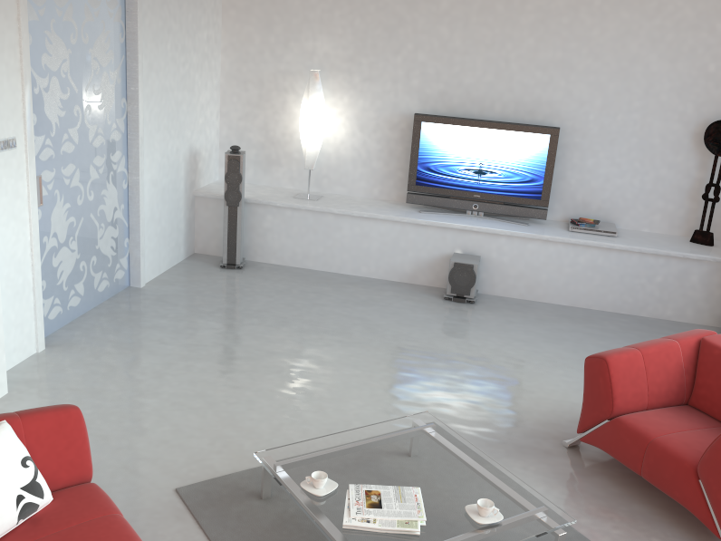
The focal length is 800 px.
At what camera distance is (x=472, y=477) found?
3.99m

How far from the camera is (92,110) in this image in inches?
241

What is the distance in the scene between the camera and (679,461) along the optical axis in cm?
415

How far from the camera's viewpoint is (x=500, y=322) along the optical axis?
273 inches

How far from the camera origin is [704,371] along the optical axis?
15.6 feet

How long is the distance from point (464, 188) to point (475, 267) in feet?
3.00

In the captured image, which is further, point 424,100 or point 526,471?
point 424,100

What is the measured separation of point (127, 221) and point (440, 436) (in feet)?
12.3

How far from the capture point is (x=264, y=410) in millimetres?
5093

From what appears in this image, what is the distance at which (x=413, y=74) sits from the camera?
7780 millimetres

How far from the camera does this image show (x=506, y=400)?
5.49 meters

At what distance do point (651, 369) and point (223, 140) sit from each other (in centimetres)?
524

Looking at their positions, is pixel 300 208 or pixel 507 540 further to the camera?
pixel 300 208

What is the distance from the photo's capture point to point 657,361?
4.71 metres

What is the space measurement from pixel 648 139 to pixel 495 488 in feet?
15.4

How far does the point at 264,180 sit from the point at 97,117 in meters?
2.47

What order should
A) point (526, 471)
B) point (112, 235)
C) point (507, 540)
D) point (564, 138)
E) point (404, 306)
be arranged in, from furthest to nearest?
point (564, 138), point (404, 306), point (112, 235), point (526, 471), point (507, 540)

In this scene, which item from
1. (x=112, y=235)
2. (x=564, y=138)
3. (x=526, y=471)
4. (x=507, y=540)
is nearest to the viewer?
(x=507, y=540)

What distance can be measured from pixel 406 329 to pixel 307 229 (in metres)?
1.76

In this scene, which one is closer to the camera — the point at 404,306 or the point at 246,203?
the point at 404,306

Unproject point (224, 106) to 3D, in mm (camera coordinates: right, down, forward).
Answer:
(-1409, -1694, 8298)

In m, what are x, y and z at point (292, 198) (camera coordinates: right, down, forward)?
(-0.68, -0.71, 7.93)

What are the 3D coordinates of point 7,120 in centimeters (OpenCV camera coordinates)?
(-221, -94, 501)
